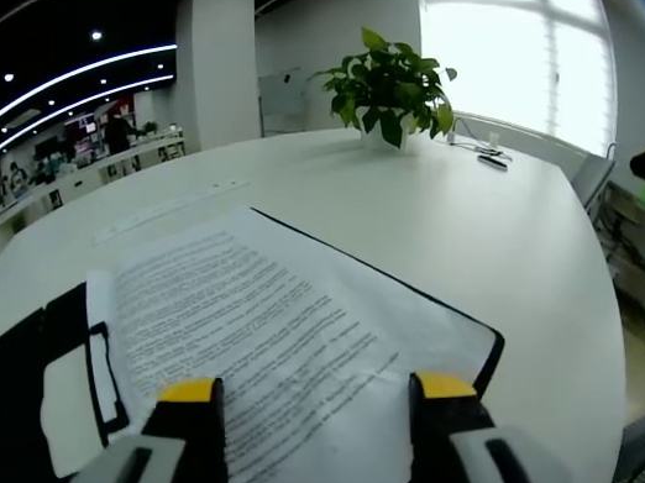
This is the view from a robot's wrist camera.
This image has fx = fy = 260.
Operator: Which of the two, the surface at (252, 41) or the surface at (266, 309), is further from the camera?
(A) the surface at (252, 41)
(B) the surface at (266, 309)
Robot: A
Operator: Taking the surface at (290, 278) as the closer one, how much farther is the surface at (221, 150)?
(A) 7.4 in
(B) 13.9 in
(C) 48.8 in
(D) 26.0 in
Robot: D
Operator: depth check: the surface at (245, 113) beyond the surface at (99, 230)?
(A) Yes
(B) No
Robot: A
Operator: Checking: how far is the surface at (245, 113) from the surface at (99, 230)?
(A) 57.1 in
(B) 30.8 in
(C) 196.0 in
(D) 105.8 in
Robot: D
Operator: I want to know how far the surface at (223, 337) is from the camera.
(A) 10.3 in
(B) 5.4 in
Robot: B
